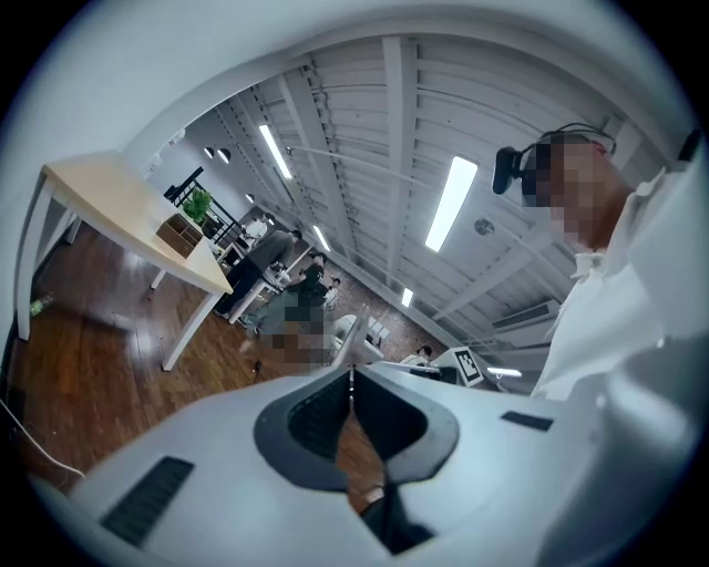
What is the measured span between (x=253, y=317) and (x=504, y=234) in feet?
10.731

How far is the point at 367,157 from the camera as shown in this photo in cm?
206.2

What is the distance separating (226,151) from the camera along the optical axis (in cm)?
303.5

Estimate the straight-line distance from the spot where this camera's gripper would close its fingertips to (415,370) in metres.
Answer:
0.147

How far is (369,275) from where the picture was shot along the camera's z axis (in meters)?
5.112

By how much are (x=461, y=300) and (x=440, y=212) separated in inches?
80.68

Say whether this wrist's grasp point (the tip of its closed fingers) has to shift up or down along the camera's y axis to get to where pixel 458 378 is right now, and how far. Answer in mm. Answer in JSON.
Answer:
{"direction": "down", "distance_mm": 86}

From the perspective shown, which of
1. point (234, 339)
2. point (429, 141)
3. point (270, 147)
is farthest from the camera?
point (270, 147)

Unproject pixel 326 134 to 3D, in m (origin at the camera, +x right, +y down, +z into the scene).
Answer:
(-0.433, -2.336, 2.091)

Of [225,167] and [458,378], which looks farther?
[225,167]

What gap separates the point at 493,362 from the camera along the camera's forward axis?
346.0 centimetres

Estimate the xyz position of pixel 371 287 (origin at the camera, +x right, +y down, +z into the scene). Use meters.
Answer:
(0.537, 0.119, 5.052)

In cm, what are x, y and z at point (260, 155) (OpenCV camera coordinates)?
(-276.3, -381.1, 387.9)

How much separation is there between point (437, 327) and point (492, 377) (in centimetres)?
216.2

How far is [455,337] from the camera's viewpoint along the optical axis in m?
4.168

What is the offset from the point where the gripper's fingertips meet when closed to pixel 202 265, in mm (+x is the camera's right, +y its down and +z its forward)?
(-802, -149, 588)

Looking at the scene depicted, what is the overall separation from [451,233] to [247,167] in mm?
6676

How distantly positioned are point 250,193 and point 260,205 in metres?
0.635

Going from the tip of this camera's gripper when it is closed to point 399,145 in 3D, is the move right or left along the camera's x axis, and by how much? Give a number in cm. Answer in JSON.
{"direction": "right", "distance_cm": 43.7}

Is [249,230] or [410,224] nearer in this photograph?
[410,224]

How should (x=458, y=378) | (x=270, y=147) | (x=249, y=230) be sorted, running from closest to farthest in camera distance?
(x=458, y=378), (x=270, y=147), (x=249, y=230)

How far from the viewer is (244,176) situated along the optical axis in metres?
4.806

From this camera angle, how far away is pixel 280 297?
2.113m

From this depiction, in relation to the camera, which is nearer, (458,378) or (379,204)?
(458,378)

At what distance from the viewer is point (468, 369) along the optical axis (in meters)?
0.218

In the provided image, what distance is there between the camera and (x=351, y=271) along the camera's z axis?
5.238 m

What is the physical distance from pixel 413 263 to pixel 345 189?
2092 mm
